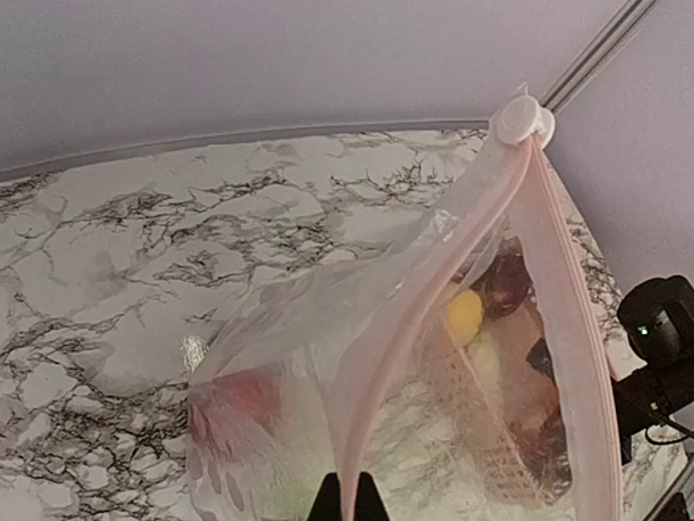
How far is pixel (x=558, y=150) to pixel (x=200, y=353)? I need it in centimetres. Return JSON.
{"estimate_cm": 73.9}
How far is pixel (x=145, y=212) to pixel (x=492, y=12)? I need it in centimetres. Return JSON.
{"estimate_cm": 50.6}
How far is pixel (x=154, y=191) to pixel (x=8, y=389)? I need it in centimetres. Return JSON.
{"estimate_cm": 26.7}
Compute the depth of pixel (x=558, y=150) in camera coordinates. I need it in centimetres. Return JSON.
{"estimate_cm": 79.3}
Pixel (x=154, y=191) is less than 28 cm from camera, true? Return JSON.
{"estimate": false}
